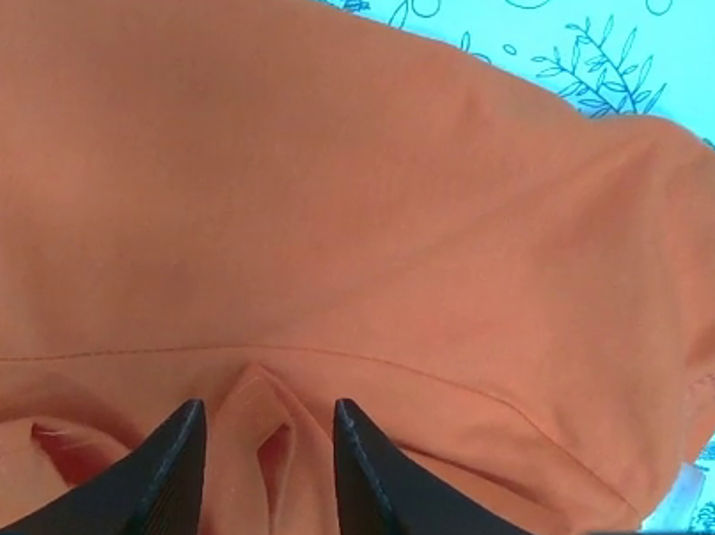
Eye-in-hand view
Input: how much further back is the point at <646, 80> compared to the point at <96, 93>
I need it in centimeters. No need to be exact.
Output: 3 cm
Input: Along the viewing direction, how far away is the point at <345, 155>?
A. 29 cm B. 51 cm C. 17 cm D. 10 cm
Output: C
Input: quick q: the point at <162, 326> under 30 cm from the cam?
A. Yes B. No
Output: A
